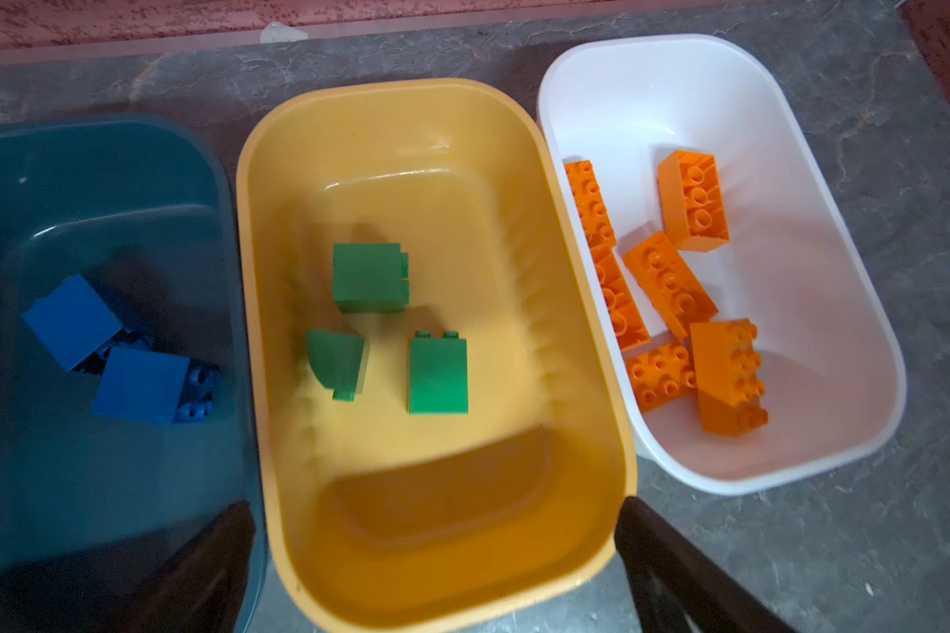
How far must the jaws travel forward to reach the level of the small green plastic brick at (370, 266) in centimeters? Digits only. 13.7
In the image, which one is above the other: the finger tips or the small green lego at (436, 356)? the small green lego at (436, 356)
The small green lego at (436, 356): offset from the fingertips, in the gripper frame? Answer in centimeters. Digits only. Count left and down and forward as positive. -0.3, +2.5, +10.8
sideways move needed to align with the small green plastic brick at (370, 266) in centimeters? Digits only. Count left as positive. +3.4
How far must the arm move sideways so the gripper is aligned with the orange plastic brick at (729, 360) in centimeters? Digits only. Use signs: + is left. -17.7
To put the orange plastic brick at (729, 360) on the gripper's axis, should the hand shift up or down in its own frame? down
